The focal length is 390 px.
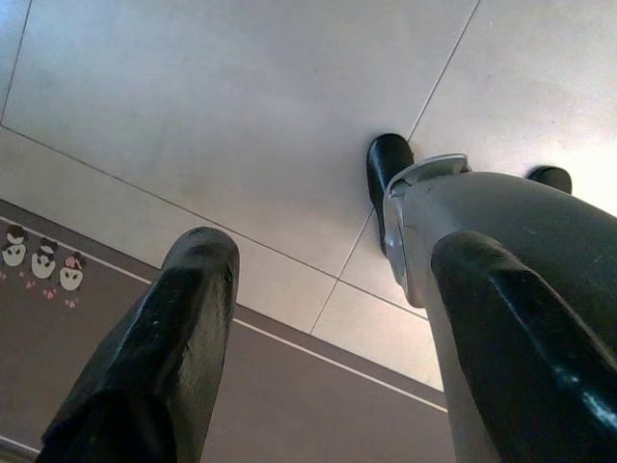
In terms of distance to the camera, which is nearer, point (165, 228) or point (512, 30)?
point (512, 30)

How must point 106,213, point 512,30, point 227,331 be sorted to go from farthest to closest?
point 106,213 → point 512,30 → point 227,331

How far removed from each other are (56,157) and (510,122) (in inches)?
27.10

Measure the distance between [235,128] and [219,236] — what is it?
20.31 inches

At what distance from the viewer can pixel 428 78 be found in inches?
21.56

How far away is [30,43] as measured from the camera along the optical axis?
0.567 meters

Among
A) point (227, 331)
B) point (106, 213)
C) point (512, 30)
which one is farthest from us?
point (106, 213)

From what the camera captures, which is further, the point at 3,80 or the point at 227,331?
the point at 3,80

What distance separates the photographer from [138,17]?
1.794ft

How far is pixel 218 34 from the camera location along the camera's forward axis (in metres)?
0.545

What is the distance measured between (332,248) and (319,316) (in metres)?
0.126

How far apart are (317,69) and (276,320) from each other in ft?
1.321

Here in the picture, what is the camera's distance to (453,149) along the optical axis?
0.579 metres

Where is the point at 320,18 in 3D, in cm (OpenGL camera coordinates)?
(1.0, 29.1, -53.3)

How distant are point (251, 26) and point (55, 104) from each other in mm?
321

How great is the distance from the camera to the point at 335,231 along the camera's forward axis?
622 millimetres

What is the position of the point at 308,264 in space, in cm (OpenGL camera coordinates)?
(-0.6, -5.3, -63.5)

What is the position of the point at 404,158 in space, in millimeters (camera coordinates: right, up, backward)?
(125, 100, -537)

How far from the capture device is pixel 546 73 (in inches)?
21.45

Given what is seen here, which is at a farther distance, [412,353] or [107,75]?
[412,353]

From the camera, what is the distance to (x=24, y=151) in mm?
607

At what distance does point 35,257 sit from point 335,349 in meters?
0.517

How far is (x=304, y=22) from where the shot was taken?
53.6cm
